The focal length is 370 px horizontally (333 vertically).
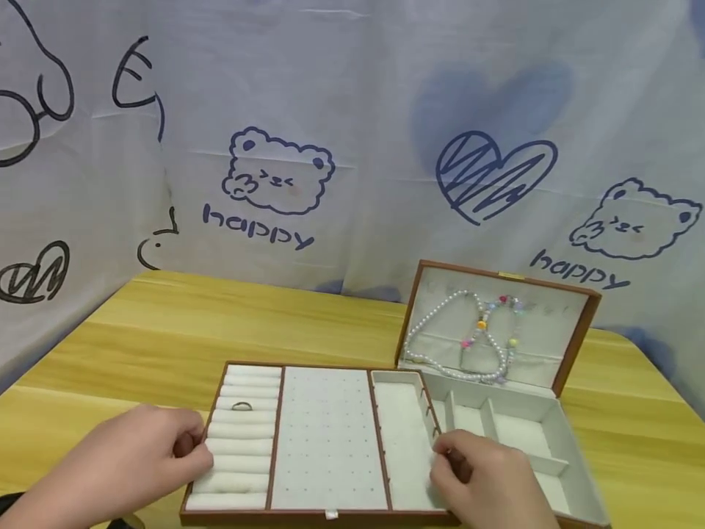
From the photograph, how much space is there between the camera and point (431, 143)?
0.559 metres

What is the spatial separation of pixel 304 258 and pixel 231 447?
44.7 centimetres

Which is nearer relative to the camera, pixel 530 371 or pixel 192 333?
pixel 530 371

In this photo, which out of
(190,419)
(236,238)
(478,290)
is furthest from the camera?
(236,238)

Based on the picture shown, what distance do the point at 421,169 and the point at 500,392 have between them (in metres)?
0.385

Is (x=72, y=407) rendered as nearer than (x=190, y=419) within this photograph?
No

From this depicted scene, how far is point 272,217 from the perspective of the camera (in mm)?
667

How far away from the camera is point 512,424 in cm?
52.8

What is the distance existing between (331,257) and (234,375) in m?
0.372

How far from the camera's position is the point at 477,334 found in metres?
0.515

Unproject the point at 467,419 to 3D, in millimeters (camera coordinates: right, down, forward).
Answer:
(166, 247, 538)

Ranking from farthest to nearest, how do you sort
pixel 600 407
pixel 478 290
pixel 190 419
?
pixel 600 407, pixel 478 290, pixel 190 419

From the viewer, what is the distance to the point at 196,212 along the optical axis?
66.4 cm

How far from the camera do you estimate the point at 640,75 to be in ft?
1.659

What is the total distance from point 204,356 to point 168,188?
0.329 meters

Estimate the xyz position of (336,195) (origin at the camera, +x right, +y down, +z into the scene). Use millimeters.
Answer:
(-27, -132, 632)

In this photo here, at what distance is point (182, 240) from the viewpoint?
2.324 ft

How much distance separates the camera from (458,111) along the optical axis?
531 millimetres

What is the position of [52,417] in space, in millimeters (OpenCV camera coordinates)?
(-310, 174, 372)

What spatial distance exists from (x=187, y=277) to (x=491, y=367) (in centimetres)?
58.0

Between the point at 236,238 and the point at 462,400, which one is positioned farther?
the point at 236,238

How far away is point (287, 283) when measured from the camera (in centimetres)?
75.3

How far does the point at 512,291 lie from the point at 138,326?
0.574 metres
